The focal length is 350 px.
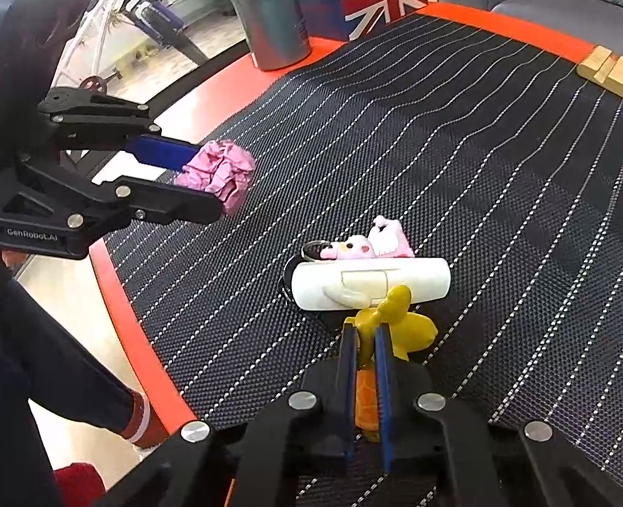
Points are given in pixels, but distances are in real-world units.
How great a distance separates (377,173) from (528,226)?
9.8 cm

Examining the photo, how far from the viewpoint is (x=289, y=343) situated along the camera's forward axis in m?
0.167

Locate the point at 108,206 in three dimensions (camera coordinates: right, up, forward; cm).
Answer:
(-8.8, 2.0, 12.9)

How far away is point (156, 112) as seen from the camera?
1.281 metres

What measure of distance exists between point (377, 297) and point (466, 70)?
0.236 metres

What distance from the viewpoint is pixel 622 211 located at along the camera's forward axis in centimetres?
14.4

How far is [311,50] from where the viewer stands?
0.343 meters

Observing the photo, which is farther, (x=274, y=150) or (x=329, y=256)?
(x=274, y=150)

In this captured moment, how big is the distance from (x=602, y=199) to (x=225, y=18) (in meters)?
2.742

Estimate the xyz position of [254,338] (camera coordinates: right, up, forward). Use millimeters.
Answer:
(-30, -43, 174)

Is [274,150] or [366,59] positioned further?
[366,59]

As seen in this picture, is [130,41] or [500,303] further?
[130,41]

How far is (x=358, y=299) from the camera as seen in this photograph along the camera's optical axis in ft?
0.501

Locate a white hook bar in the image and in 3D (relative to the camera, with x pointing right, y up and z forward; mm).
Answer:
(371,279), at (27, -12, 153)

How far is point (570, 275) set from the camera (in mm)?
138

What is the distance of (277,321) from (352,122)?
0.506 feet

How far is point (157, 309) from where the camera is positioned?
202mm

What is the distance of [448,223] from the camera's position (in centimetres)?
17.7
